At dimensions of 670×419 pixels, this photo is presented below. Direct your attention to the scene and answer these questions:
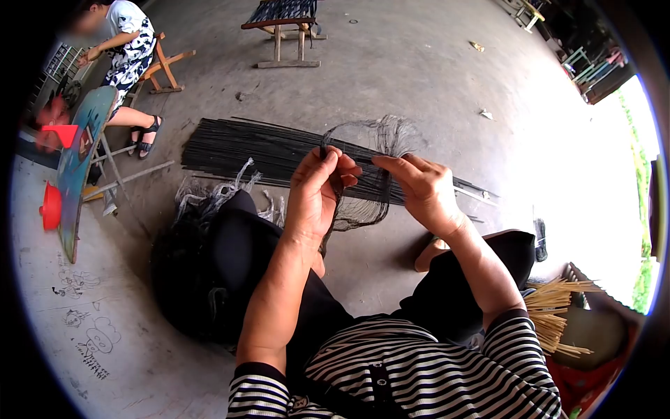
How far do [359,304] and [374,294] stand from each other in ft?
0.212

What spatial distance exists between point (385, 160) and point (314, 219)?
11.6 cm

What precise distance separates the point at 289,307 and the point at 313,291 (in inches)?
4.85

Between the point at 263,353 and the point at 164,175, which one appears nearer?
the point at 263,353

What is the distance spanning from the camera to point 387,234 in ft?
2.463

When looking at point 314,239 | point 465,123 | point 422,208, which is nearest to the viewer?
point 422,208

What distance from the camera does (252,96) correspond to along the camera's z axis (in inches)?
31.80

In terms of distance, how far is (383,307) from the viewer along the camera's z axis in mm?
705

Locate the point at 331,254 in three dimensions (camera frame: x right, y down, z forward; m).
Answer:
(-0.019, 0.156, 0.733)

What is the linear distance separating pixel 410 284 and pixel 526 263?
484 millimetres

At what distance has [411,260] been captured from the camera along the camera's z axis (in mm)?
742

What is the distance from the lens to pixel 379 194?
29.4 centimetres

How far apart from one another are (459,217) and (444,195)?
0.136 feet

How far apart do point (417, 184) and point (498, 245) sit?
240 mm

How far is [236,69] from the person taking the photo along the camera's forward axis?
32.60 inches

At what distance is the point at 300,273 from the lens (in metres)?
0.289

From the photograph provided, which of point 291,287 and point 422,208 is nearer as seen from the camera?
point 422,208

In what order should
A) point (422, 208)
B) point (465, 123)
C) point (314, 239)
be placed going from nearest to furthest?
point (422, 208) → point (314, 239) → point (465, 123)

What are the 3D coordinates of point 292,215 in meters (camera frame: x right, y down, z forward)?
(-0.057, 0.008, 0.270)

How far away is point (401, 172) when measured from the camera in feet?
0.794

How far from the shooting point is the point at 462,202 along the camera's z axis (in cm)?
77.1

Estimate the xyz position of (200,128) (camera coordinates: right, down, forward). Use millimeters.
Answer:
(-612, -359, 772)
